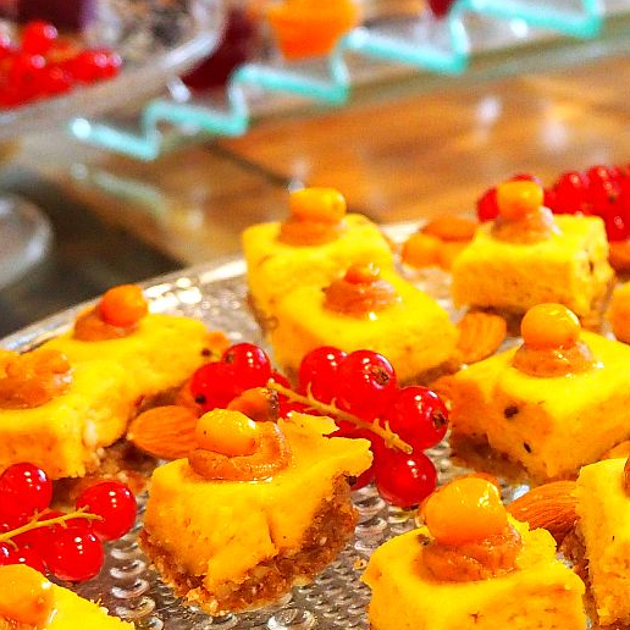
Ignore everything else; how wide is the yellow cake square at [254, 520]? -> 3.1 centimeters.
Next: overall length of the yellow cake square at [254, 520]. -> 4.4 centimeters.
